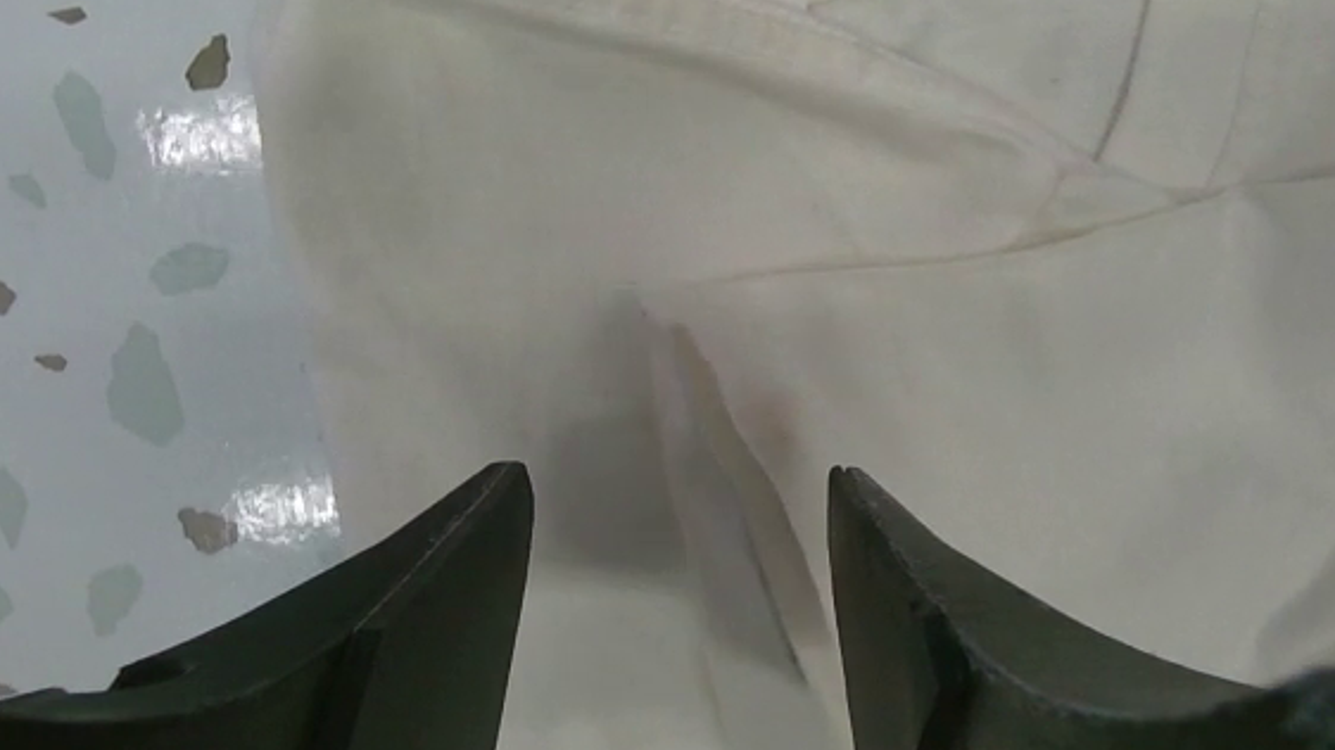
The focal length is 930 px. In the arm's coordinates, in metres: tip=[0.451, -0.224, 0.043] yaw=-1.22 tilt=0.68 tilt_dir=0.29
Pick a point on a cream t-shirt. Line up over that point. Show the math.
Cream t-shirt: at (941, 55)
Where the gripper would land: (675, 436)
Offset right in the image ≈ 0.048 m
Offset up in the image ≈ 0.071 m
Image right, in the arm's axes = (cos(yaw), sin(yaw)) = (cos(-1.22), sin(-1.22)) = (0.344, -0.939)
Image up, in the arm's axes = (-sin(yaw), cos(yaw)) = (0.939, 0.344)
Move = offset right * image right + offset up * image up = 0.048 * (0.344, -0.939) + 0.071 * (0.939, 0.344) = (0.083, -0.021) m
Target = tip + move = (0.451, -0.224) + (0.083, -0.021) = (0.534, -0.245) m
Distance to move = sqrt(0.083^2 + (-0.021)^2) = 0.086 m
Lined up to begin with (within 0.02 m)? 0.086 >= 0.02, so no
